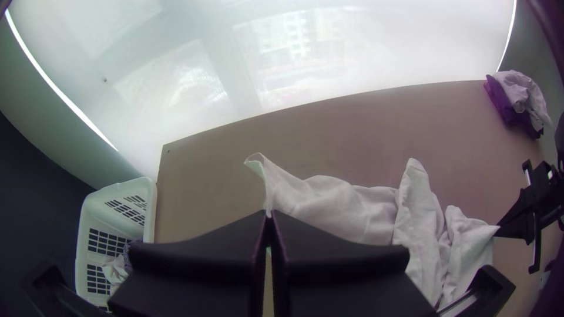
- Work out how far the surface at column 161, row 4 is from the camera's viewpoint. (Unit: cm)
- 32 centimetres.
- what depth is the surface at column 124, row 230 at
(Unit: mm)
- 578 millimetres.
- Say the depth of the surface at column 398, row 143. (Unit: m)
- 0.32 metres.
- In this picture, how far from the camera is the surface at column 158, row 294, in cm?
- 3 centimetres.
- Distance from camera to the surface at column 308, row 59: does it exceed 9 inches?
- Yes.
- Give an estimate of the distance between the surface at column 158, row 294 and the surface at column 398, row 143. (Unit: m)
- 0.39 metres.
